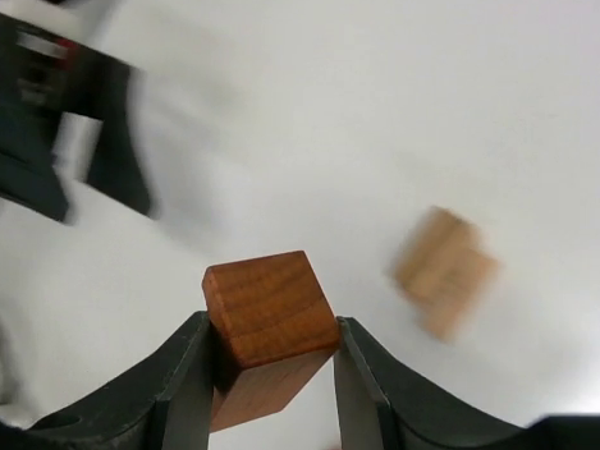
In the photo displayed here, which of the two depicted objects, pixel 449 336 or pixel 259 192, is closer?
pixel 449 336

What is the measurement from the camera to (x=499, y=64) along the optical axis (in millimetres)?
435

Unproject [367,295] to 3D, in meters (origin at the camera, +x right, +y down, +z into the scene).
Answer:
(0.058, 0.061, 0.432)

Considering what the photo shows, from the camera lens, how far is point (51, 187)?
0.951 feet

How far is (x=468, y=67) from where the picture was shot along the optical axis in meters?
0.447

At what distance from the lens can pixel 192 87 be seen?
1.926 ft

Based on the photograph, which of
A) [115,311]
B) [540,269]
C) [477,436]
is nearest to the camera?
[477,436]

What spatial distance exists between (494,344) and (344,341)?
0.298 meters

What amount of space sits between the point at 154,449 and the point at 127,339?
49.9 cm

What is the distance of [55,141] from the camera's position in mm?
373

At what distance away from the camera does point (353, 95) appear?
0.490 m

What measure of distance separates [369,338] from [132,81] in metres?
0.346

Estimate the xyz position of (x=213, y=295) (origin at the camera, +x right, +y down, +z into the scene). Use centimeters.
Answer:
(-2.3, 1.9, 13.2)

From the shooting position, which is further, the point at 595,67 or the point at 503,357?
the point at 595,67

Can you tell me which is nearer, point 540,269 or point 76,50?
point 76,50

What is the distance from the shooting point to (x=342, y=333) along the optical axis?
0.126 metres

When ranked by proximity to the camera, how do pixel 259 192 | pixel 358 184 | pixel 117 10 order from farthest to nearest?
pixel 117 10 > pixel 259 192 > pixel 358 184

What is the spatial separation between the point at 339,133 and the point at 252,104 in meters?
0.112

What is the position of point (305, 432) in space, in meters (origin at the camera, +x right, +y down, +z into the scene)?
(0.004, 0.179, 0.423)

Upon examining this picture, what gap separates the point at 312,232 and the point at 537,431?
0.432m

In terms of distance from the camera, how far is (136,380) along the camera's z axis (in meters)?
0.091

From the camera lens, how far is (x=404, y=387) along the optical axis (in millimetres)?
89

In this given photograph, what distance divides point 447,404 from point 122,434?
5.0cm
